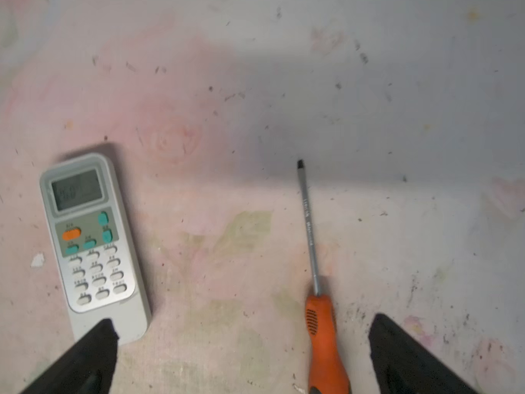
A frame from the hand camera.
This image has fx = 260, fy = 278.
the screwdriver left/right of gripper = Right
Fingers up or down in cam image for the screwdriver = Down
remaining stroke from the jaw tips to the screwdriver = 0.041 m
